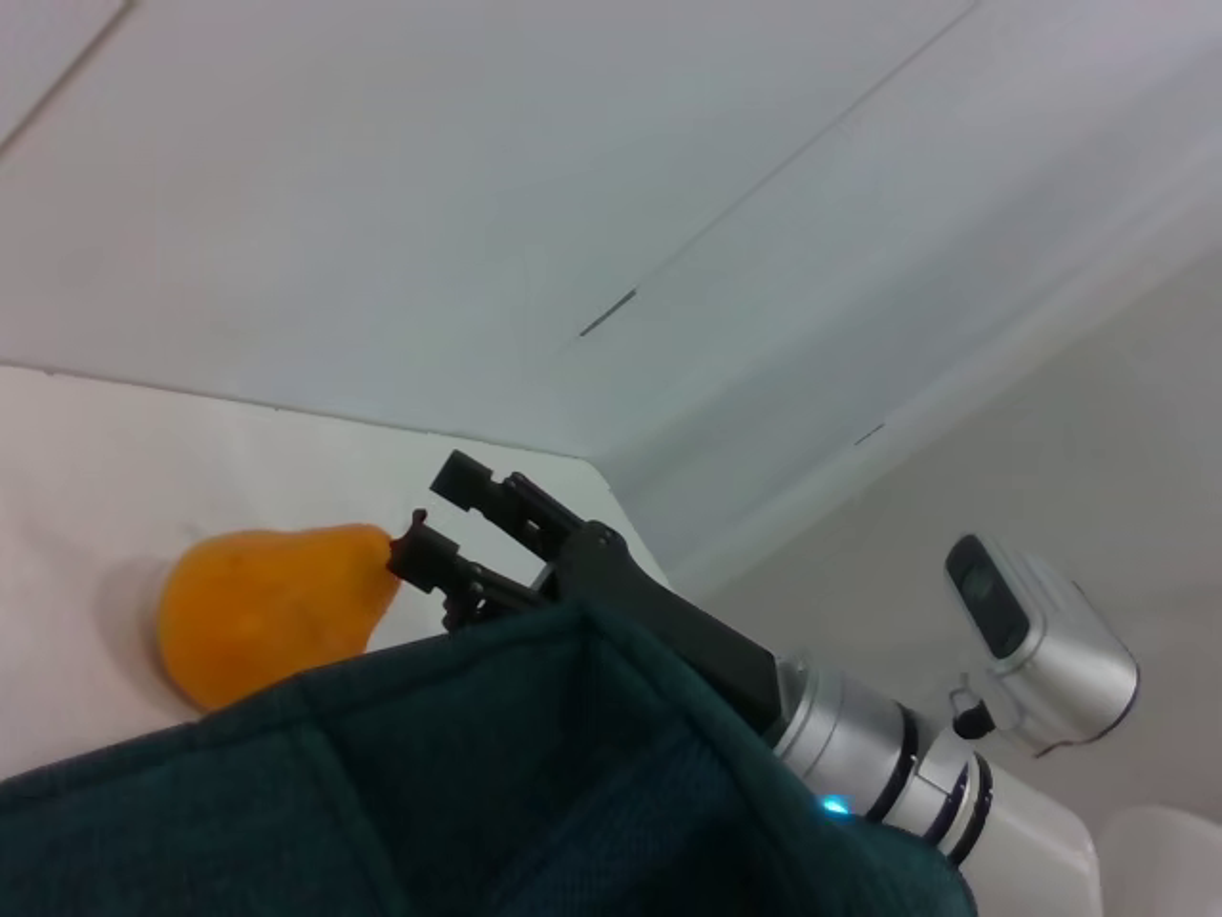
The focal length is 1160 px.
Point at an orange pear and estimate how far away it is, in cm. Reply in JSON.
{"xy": [268, 606], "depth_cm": 38.7}
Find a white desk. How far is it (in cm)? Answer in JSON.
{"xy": [115, 459], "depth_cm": 45.3}
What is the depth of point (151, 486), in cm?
46.1
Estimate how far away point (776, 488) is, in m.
1.318
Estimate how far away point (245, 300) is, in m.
0.477
